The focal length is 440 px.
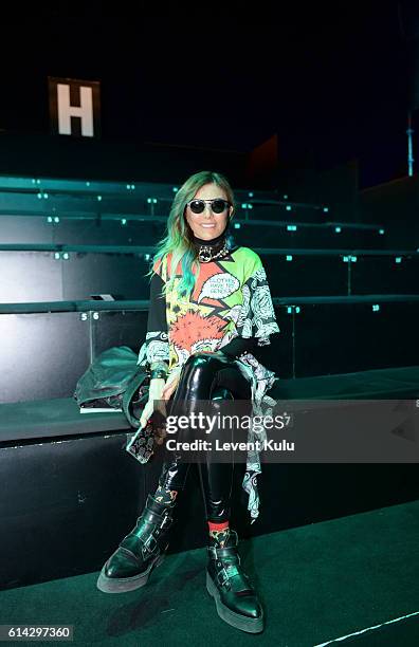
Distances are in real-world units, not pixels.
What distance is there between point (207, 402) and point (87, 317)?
0.74 meters

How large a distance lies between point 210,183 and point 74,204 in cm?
241

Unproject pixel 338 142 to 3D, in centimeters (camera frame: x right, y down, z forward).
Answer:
(139, -196, 478)

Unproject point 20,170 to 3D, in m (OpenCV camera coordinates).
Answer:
(-2.17, -1.76, 5.11)

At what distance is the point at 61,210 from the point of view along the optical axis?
359cm

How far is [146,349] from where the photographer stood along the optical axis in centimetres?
143

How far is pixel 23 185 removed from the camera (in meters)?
4.25

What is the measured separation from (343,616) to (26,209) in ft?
10.9

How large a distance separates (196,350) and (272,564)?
0.73m

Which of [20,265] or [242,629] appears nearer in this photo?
[242,629]

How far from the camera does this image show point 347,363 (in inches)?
85.3

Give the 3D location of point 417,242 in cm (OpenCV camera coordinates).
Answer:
(174, -68, 372)

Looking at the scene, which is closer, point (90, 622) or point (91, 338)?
point (90, 622)

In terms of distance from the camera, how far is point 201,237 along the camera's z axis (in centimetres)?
149

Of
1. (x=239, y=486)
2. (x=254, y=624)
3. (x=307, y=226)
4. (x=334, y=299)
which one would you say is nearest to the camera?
(x=254, y=624)

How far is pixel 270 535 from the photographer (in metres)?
1.59

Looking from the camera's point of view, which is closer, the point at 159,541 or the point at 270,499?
the point at 159,541

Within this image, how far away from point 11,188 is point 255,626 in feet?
11.5

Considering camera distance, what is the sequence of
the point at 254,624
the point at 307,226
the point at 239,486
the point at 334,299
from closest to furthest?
the point at 254,624 → the point at 239,486 → the point at 334,299 → the point at 307,226

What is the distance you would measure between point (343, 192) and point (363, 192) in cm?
20

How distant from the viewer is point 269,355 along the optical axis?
2008mm

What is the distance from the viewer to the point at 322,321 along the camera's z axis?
209 centimetres

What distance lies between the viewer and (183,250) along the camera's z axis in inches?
59.0
